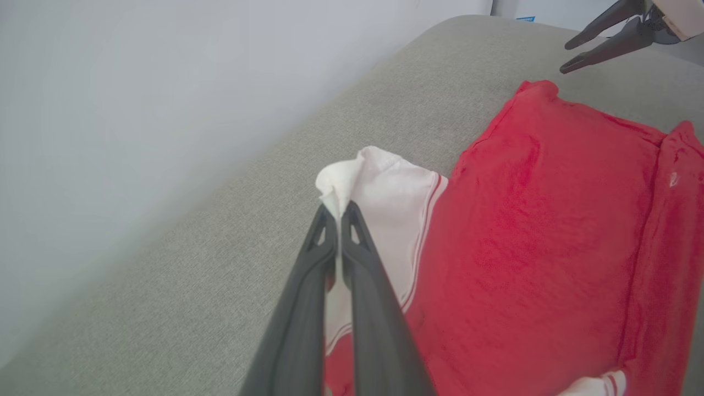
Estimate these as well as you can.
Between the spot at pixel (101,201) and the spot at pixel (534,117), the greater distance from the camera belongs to the spot at pixel (101,201).
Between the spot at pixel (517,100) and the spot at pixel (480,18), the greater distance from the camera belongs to the spot at pixel (480,18).
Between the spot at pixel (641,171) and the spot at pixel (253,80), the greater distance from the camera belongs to the spot at pixel (253,80).
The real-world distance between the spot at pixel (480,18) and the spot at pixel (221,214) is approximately 62.5 cm.
